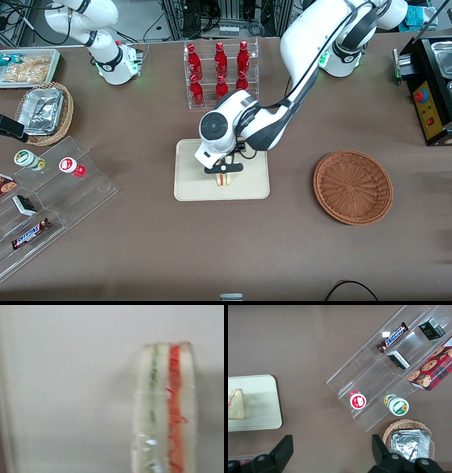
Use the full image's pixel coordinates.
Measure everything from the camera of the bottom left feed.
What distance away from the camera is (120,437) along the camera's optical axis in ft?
0.952

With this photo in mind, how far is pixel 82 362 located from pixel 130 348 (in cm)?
5.2

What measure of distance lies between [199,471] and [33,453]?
0.201m

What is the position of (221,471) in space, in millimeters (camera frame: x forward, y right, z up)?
(279, 128, -96)

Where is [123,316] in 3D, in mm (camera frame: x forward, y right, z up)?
(259, 12, 70)

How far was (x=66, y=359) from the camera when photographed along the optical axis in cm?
27.9

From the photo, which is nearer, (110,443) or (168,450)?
(168,450)

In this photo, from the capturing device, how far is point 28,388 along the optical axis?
295mm

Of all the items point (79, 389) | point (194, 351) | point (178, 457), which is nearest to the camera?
point (178, 457)

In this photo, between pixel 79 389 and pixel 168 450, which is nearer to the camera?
pixel 168 450

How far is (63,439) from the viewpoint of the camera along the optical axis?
0.994 feet

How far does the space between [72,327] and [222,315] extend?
0.485 ft

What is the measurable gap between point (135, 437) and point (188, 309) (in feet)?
0.446

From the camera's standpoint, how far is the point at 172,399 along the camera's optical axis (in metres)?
0.195

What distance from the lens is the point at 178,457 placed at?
182 millimetres

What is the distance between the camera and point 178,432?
184 mm

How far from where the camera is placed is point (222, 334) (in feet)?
0.807
